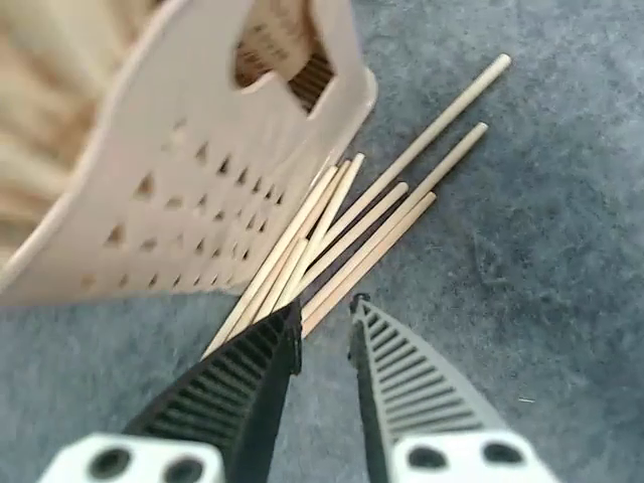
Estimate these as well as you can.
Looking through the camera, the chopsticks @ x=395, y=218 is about 23.2 centimeters away.
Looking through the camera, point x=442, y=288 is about 22.5 centimeters away.
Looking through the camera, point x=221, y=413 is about 8.8 centimeters away.
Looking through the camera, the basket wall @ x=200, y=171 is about 14.6 centimeters away.
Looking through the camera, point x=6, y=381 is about 28.5 centimeters away.
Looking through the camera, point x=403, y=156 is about 23.4 centimeters away.
